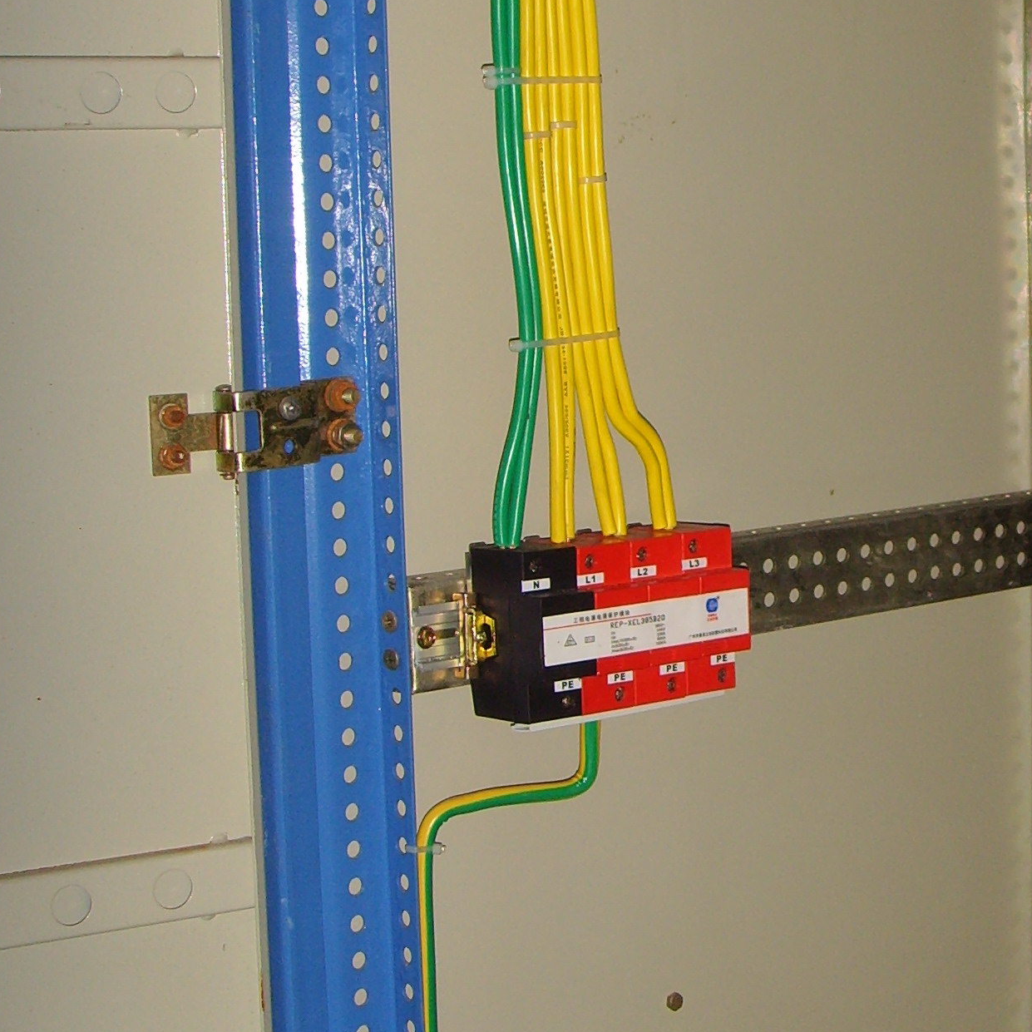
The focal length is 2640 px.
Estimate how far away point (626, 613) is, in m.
1.403
